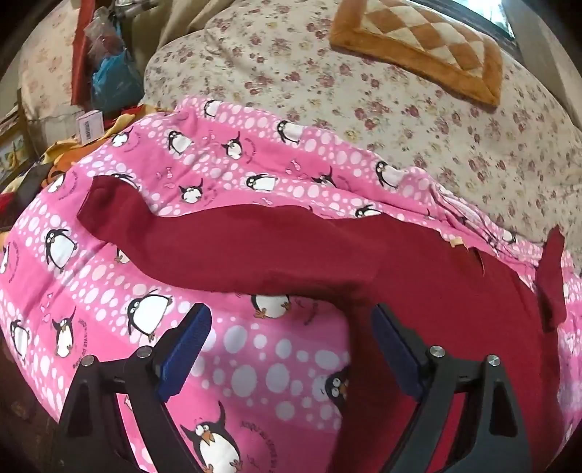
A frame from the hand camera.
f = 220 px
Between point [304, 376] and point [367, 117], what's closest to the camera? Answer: point [304, 376]
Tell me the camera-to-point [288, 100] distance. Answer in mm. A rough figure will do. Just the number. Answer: 392
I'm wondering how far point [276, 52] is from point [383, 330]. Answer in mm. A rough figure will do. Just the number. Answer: 542
